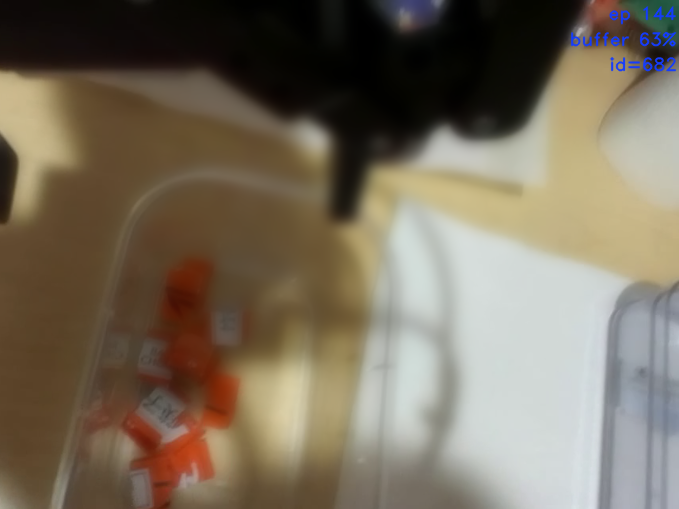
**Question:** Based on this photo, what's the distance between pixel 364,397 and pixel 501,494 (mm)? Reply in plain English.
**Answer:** The distance is about 96 mm.

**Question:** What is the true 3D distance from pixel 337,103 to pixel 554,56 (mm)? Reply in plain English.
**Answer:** Around 34 mm, point to point.

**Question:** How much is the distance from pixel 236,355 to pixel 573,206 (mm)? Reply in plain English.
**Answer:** Looks like 259 mm.

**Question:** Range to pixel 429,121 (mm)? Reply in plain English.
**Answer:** Depth: 118 mm.

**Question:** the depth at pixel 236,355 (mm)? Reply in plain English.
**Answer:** Close to 320 mm.

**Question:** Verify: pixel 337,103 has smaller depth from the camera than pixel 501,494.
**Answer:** Yes.

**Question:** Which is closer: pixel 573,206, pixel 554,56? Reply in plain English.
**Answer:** Pixel 554,56 is closest.

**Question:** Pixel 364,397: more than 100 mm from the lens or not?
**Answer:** Yes.

